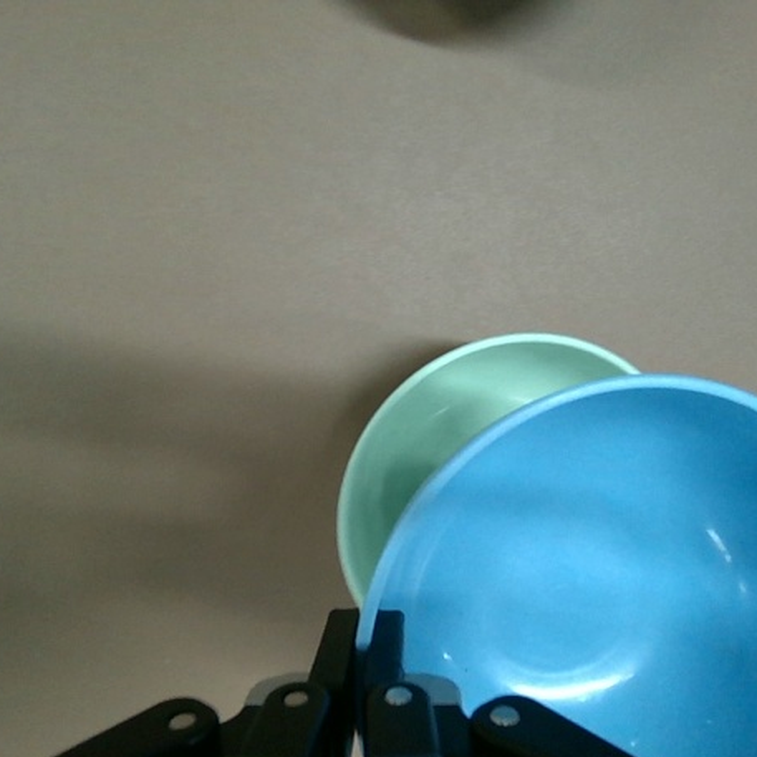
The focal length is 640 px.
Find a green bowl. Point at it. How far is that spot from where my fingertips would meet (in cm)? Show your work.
Where the fingertips would meet: pixel (365, 647), depth: about 16.4 cm
Green bowl: pixel (491, 376), depth: about 25.8 cm
Forward = object depth - fingertip depth = 25.8 - 16.4 = 9.4 cm
Right of the fingertips: about 4.4 cm
Down from the fingertips: about -7.3 cm
Distance = sqrt(forward^2 + right^2 + down^2) = sqrt(9.4^2 + 4.4^2 + (-7.3)^2) = 12.7 cm
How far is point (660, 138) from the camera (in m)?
0.274
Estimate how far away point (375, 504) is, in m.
0.261
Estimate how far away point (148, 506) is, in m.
0.266
